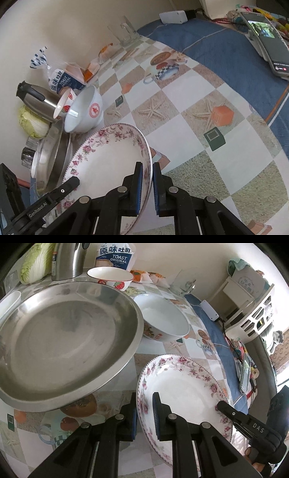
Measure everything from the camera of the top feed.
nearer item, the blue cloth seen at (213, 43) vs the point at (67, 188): The point at (67, 188)
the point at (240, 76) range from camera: 139 millimeters
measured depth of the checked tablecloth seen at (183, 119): 159 millimeters
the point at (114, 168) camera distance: 169 millimeters
